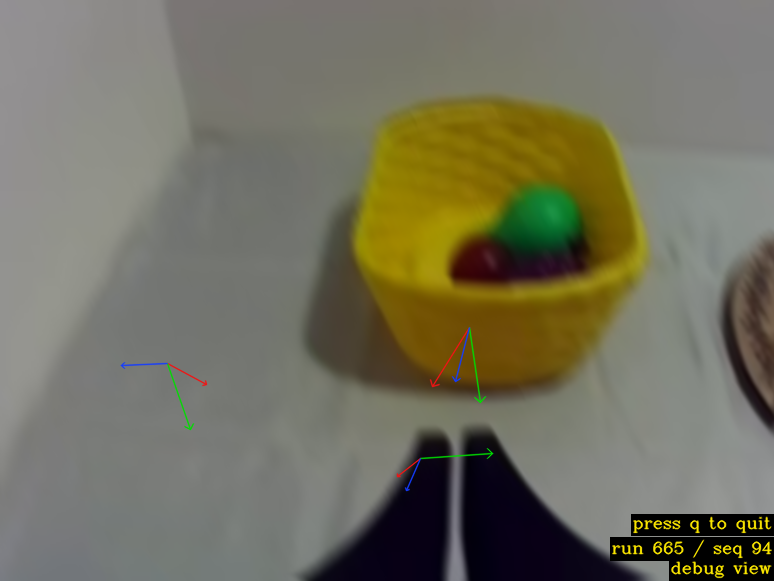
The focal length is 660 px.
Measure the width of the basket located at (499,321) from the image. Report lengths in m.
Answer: 0.189 metres
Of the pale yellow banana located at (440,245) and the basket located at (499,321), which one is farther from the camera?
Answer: The pale yellow banana
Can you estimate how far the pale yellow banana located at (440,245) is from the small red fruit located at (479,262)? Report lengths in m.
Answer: 0.074 metres
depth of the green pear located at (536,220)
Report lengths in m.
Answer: 0.497 metres
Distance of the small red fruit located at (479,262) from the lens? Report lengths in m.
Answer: 0.484 metres
